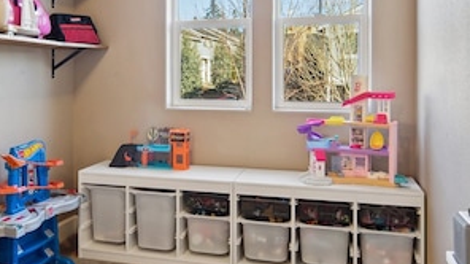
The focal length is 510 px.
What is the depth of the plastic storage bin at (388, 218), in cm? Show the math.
Edges: (357, 216), (419, 220)
True size: about 37.3 cm
Size in the image = sqrt((419 - 357)^2 + (220 - 216)^2) = 62 px
Depth = focal length * true size / size in the image = 510 * 37.3 / 62 = 306.8 cm
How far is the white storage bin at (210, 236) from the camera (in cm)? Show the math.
Edges: (186, 236), (229, 236)
True size: about 28.8 cm
Size in the image = 229 - 186 = 43 px
Depth = focal length * true size / size in the image = 510 * 28.8 / 43 = 341.6 cm
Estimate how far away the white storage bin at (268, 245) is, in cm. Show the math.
Edges: (242, 241), (289, 241)
True size: about 30.7 cm
Size in the image = 289 - 242 = 47 px
Depth = focal length * true size / size in the image = 510 * 30.7 / 47 = 333.1 cm
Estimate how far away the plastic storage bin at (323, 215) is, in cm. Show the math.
Edges: (295, 211), (352, 215)
True size: about 36.1 cm
Size in the image = sqrt((352 - 295)^2 + (215 - 211)^2) = 57 px
Depth = focal length * true size / size in the image = 510 * 36.1 / 57 = 323.0 cm
